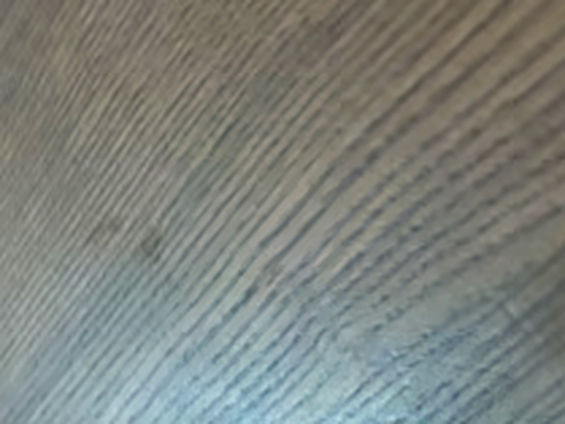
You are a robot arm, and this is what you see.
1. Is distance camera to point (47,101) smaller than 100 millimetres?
No
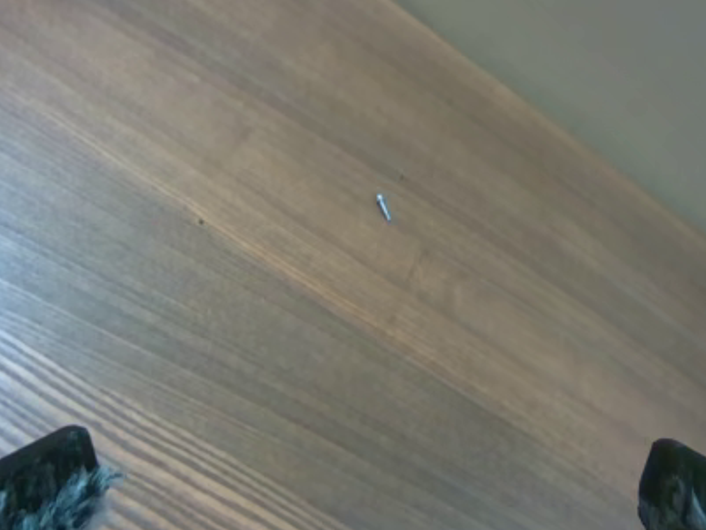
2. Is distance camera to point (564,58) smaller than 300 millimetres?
No
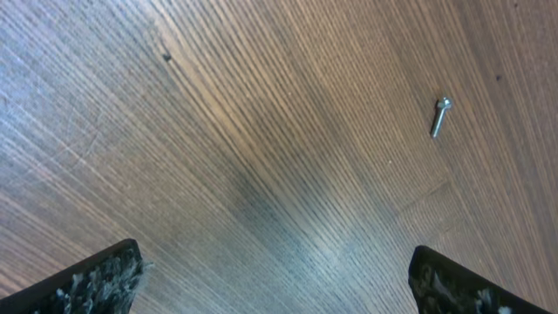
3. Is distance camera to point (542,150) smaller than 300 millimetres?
Yes
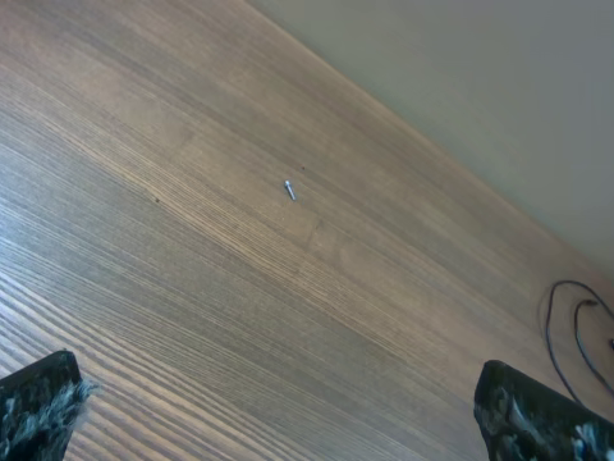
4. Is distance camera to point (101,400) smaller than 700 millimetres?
Yes
